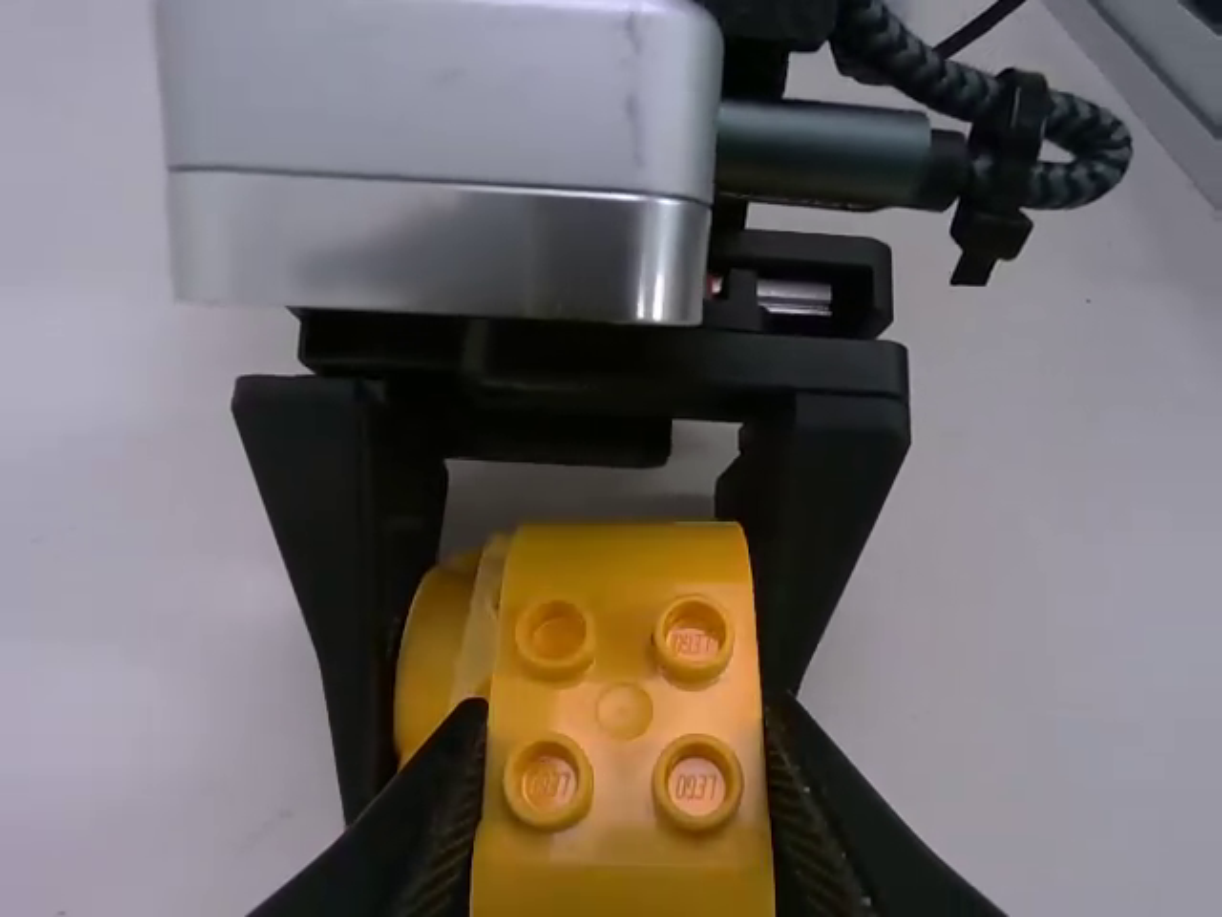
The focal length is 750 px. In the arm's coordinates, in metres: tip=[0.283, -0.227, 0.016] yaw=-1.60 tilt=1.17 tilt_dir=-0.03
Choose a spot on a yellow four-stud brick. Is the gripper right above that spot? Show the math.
Yellow four-stud brick: at (625, 709)
Going straight down, the gripper lands at: (631, 736)
Error right in the picture ≈ -0.001 m
Error up in the picture ≈ 0.000 m
Picture right, in the arm's axes = (cos(yaw), sin(yaw)) = (cos(-1.60), sin(-1.60)) = (-0.029, -1.000)
Picture up, in the arm's axes = (-sin(yaw), cos(yaw)) = (1.000, -0.029)
Move = error right * picture right + error up * picture up = -0.001 * (-0.029, -1.000) + 0.000 * (1.000, -0.029) = (0.000, 0.001) m
New position = tip + move = (0.283, -0.227) + (0.000, 0.001) = (0.283, -0.226) m
Length of the move = sqrt(0.000^2 + 0.001^2) = 0.001 m
Lined up (within 0.02 m)? 0.001 < 0.02, so yes
